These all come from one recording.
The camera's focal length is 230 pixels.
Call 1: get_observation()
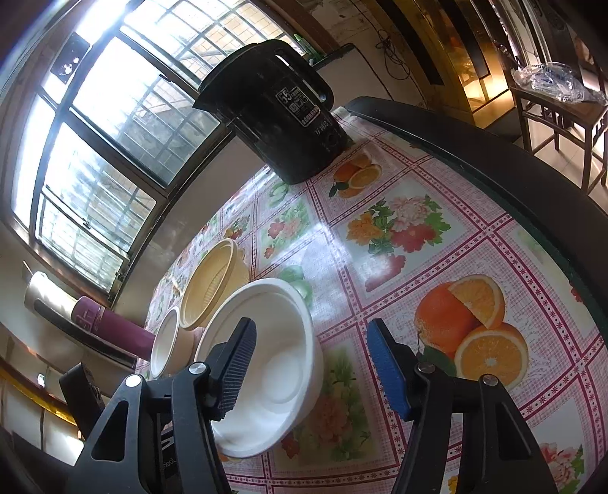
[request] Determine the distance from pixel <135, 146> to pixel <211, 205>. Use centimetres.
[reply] Somewhere around 72.2 cm.
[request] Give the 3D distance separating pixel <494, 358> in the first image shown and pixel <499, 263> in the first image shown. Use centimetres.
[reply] It comes to 6.6 cm.
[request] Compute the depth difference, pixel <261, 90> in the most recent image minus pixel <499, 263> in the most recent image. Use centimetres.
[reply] That's about 14.1 cm.
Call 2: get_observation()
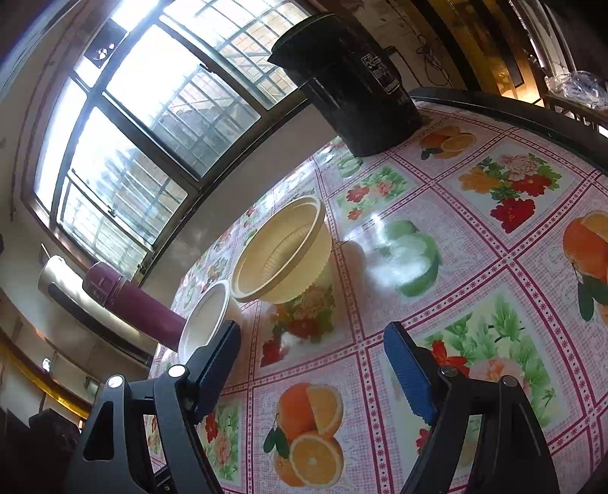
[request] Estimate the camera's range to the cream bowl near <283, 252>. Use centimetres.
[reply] Depth: 31.2 cm.
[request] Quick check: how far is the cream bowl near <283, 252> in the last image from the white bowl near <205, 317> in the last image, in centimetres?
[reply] About 15.2 cm, straight-line.
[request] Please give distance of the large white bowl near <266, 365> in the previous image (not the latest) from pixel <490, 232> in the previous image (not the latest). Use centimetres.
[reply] It's about 23.2 cm.
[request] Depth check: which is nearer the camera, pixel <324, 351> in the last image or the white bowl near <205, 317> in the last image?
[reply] That's pixel <324, 351> in the last image.
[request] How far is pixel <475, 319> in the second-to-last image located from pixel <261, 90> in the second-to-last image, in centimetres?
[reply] About 36.2 cm.
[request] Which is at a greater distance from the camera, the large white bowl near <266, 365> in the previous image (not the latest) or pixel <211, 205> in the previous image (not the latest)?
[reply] Pixel <211, 205> in the previous image (not the latest) is more distant.
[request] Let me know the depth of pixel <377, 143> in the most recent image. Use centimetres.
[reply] That's 31.5 cm.
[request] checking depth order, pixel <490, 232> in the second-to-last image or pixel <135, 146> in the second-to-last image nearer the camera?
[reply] Pixel <490, 232> in the second-to-last image, it seems.
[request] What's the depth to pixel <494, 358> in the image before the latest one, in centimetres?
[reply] 9.8 cm, roughly.
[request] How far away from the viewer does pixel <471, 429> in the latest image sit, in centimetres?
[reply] Somewhere near 7.5 cm.
